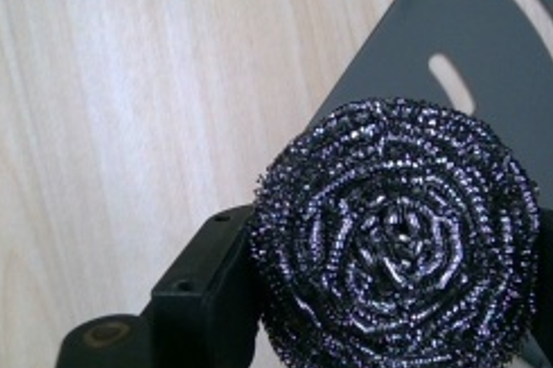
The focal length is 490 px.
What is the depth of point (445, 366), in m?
0.075
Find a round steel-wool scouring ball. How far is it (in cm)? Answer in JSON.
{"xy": [393, 226], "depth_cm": 7.5}
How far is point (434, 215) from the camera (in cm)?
7.6
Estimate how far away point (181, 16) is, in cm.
17.9
